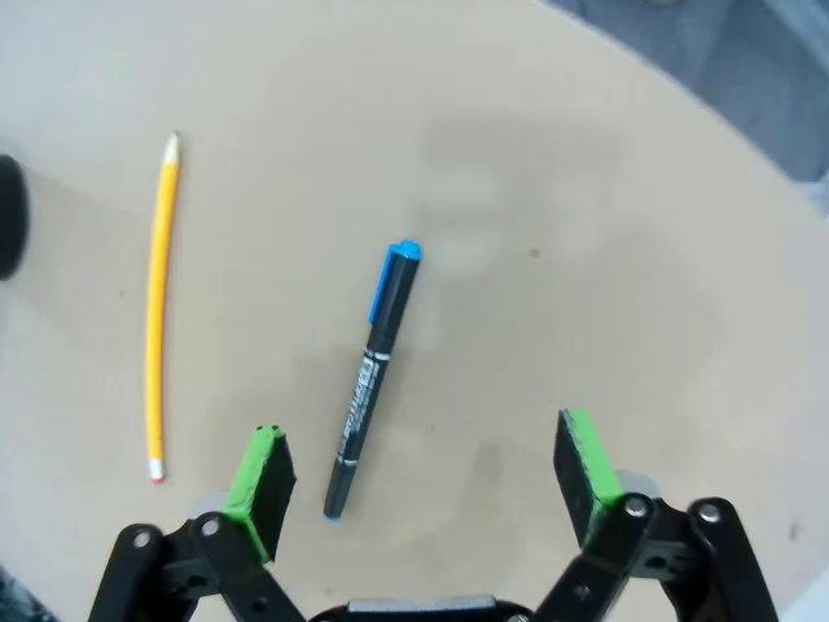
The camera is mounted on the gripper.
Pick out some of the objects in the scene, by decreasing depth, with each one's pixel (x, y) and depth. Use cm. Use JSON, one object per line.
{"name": "yellow pencil", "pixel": [166, 191], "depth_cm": 18.4}
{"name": "black marker pen", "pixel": [402, 261], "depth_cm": 17.6}

